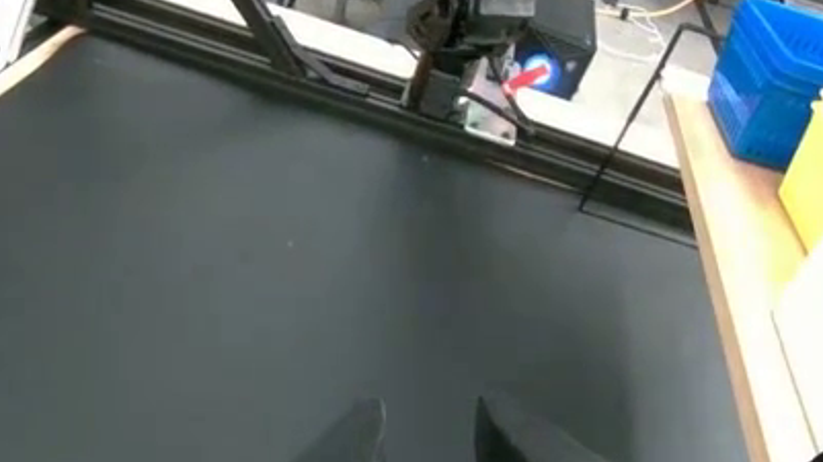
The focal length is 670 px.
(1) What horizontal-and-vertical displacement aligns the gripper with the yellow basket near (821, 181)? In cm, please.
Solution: right: 22.8; up: 0.0
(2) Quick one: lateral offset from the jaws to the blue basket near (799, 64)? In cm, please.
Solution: right: 23.4
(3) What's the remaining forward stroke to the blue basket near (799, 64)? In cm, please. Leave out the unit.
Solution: 32.2
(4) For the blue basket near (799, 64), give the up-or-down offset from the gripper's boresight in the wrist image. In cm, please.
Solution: up: 6.0
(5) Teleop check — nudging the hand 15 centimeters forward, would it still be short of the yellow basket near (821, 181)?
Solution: Yep.
